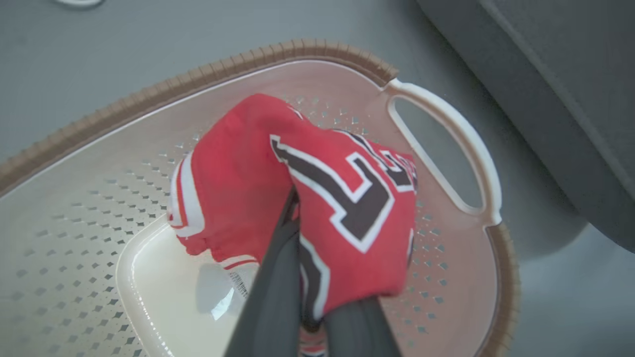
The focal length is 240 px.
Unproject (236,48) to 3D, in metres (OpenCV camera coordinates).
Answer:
(-0.114, -0.173, 0.336)

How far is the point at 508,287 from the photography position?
13.9 centimetres

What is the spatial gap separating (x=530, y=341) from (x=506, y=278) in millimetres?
279

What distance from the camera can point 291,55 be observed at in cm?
16.1

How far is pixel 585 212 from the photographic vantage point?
0.958ft

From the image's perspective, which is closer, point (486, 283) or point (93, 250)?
point (486, 283)

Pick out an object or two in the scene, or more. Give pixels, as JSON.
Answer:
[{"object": "paper label", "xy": [239, 284]}, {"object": "red jersey", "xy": [348, 198]}]

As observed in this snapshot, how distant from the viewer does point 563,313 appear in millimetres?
319

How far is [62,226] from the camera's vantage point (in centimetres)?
15.4

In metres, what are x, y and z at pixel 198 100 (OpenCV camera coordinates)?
(-0.077, -0.045, 0.154)

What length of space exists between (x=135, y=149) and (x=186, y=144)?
0.108 ft

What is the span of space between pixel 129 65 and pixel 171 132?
0.227 meters

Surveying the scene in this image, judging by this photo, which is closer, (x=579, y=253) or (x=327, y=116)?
(x=327, y=116)

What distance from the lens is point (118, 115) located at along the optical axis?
130 mm

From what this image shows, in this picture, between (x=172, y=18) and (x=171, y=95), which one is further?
(x=172, y=18)

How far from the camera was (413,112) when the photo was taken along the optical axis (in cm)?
36.3

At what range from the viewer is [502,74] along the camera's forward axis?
0.288 metres

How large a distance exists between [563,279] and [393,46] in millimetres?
434
